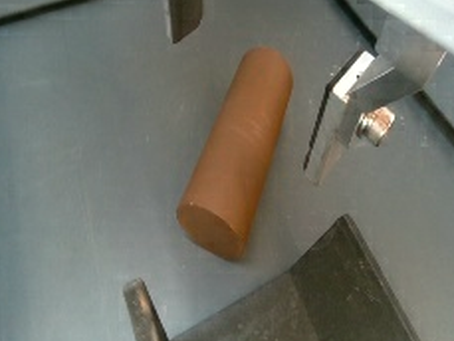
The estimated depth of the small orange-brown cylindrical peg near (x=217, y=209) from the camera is 15.4 cm.
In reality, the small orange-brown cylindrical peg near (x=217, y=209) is 3.7 cm wide.
